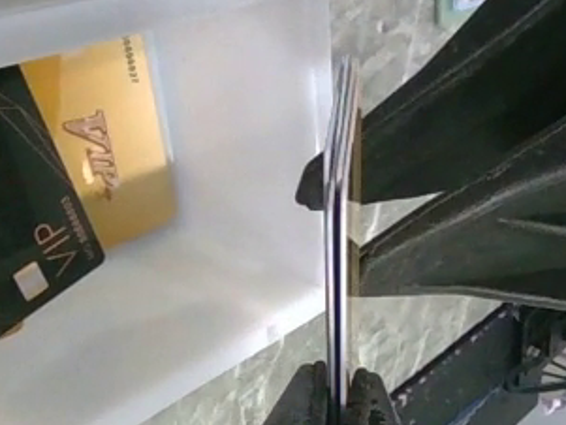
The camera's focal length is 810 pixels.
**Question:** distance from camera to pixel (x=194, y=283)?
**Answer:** Estimated at 292 millimeters.

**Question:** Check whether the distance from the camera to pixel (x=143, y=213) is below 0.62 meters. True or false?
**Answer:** true

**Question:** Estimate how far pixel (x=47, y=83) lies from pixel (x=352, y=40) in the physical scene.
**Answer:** approx 160 millimeters

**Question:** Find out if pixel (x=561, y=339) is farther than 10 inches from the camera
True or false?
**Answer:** true

